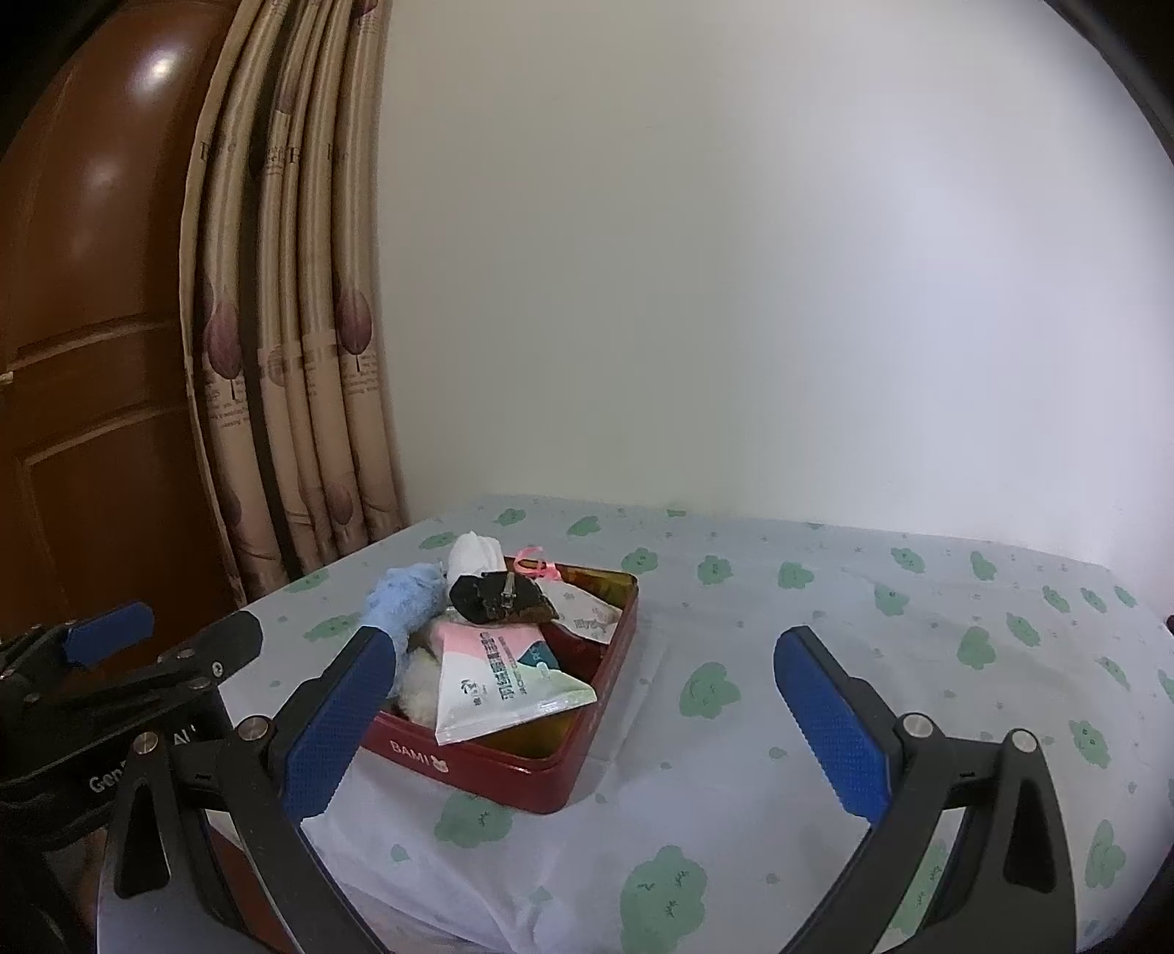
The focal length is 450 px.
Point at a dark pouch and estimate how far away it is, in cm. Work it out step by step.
Location: (491, 597)
Edges: (450, 597), (544, 596)
Apparent size = √((544 − 450)² + (597 − 596)²) = 94 px
Physical size ≈ 6.5 cm
Distance from the camera = focal length × physical size / apparent size = 450 × 6.5 / 94 = 31.1 cm
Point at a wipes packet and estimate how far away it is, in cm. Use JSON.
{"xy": [503, 677], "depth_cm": 24.3}
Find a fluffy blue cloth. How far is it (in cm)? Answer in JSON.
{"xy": [405, 597], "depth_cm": 28.8}
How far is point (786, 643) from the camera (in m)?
0.103
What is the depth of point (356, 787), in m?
0.216
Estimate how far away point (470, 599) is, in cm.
29.4
